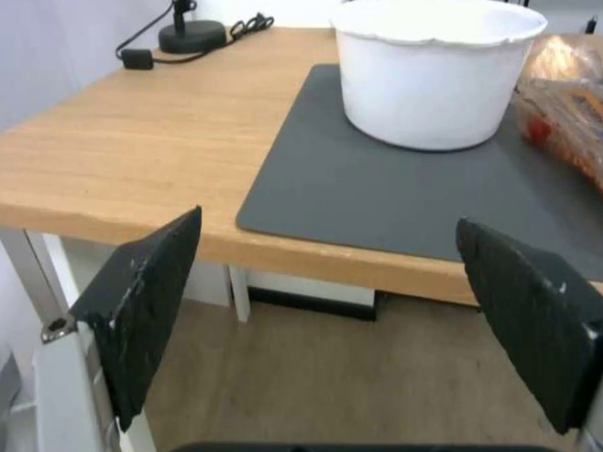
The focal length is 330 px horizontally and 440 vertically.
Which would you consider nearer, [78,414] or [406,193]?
[78,414]

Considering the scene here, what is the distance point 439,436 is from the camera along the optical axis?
93.8 centimetres

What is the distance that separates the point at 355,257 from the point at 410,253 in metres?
0.042

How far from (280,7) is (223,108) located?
48.0cm

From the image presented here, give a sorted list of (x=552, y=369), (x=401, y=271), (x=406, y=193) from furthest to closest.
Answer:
1. (x=406, y=193)
2. (x=401, y=271)
3. (x=552, y=369)

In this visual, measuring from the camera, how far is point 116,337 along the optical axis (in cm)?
7.6

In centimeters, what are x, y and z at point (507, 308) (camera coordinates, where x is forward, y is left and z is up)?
(9.6, -6.1, -1.8)

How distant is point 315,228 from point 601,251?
8.57 inches

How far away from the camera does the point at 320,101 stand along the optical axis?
0.465 meters

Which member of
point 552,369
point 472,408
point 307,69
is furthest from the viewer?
point 472,408

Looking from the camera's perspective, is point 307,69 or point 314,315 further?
point 314,315

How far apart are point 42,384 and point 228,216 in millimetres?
236

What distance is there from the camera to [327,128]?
403 mm

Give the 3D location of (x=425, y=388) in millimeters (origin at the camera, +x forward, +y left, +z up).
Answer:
(1035, -392, -386)

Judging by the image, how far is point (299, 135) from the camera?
395 millimetres

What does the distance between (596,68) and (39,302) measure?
3.439 feet

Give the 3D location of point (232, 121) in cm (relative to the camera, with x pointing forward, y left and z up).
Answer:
(43.2, 8.9, 10.2)

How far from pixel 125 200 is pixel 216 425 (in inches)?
32.84

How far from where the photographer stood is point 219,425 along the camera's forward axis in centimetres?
100.0

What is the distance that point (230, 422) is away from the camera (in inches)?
39.50

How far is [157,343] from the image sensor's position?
9.5 centimetres

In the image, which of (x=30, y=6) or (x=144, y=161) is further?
(x=30, y=6)

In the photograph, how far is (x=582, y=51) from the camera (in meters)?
0.427
